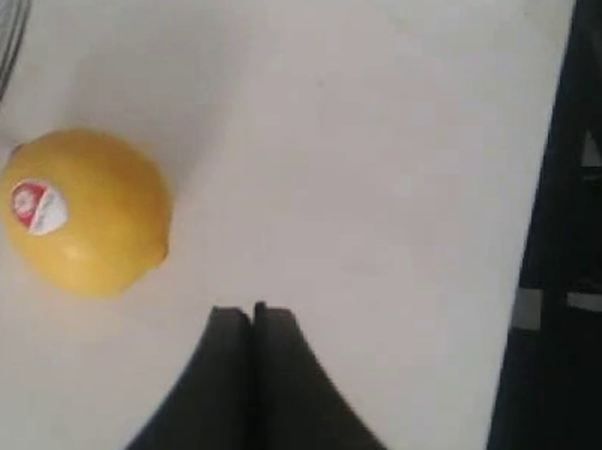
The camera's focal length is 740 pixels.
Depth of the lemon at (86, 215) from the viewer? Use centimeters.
24.0
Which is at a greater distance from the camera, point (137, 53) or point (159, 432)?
point (137, 53)
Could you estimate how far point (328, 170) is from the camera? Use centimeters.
33.7
